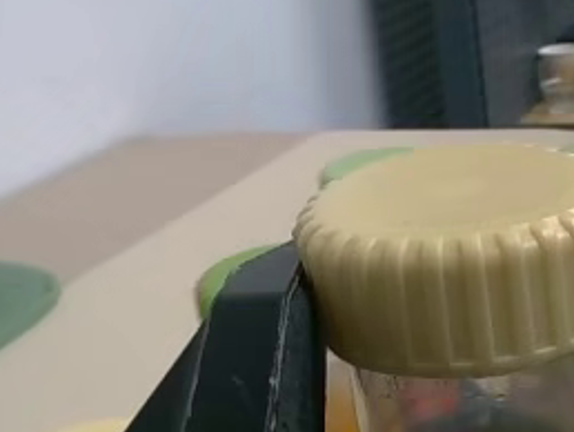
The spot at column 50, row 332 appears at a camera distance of 475 millimetres.
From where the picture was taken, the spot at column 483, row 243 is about 73 millimetres away.
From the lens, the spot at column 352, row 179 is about 96 millimetres away.
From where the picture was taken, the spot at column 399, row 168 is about 96 millimetres away.
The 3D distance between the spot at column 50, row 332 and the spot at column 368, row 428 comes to 409 millimetres.
